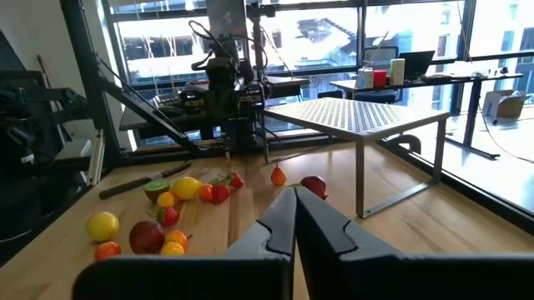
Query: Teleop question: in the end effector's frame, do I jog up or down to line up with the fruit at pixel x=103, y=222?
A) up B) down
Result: B
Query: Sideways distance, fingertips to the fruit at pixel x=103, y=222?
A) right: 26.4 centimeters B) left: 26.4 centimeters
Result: B
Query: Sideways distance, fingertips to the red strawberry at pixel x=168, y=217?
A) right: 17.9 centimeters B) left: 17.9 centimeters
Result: B
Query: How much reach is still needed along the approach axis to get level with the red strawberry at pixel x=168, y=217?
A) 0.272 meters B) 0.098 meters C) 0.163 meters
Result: A
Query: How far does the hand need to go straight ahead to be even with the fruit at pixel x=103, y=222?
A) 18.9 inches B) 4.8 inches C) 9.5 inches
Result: C
